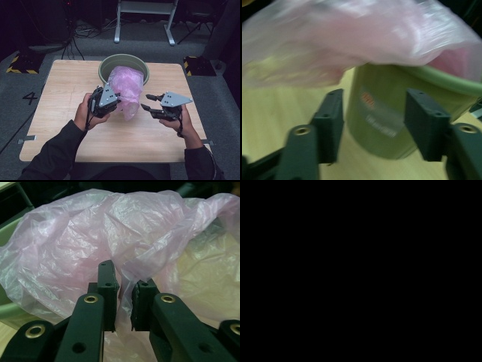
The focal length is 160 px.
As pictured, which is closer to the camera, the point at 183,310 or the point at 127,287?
the point at 183,310

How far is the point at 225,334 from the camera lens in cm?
5.8

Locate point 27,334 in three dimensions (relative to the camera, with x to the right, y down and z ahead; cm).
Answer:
(-3.2, 2.1, 5.3)

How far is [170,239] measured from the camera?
94 millimetres

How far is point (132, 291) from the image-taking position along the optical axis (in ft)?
0.293

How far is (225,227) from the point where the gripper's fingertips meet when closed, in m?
0.088

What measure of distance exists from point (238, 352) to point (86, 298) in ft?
0.184

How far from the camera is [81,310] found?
64 mm

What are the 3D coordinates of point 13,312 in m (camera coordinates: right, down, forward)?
(-0.087, 0.034, 0.127)

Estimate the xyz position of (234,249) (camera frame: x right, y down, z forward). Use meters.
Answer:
(0.083, -0.017, 0.125)

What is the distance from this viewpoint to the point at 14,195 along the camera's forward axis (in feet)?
5.642

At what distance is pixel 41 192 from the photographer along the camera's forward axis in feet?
6.287

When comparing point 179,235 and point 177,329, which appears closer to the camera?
point 177,329

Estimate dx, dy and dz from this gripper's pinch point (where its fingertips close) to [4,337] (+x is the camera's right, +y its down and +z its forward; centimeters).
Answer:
(-25.7, 13.9, 22.6)

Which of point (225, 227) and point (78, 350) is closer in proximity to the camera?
point (78, 350)

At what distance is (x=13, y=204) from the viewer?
68.72 inches

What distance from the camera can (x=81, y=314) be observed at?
6.2cm

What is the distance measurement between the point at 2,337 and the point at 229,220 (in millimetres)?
445

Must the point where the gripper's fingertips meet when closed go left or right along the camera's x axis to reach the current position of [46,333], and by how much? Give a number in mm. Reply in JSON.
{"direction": "left", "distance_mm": 25}

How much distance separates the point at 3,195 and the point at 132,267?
2154 millimetres

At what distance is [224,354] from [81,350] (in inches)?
1.64

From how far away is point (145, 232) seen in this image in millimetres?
107

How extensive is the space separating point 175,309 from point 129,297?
0.029m

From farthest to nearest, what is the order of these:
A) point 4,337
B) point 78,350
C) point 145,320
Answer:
point 4,337 > point 145,320 > point 78,350

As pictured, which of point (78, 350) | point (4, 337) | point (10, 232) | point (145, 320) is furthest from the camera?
point (4, 337)

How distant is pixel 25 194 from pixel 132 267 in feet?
6.881

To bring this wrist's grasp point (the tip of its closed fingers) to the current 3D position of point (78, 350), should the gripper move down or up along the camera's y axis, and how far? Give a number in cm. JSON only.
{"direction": "down", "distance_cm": 1.7}
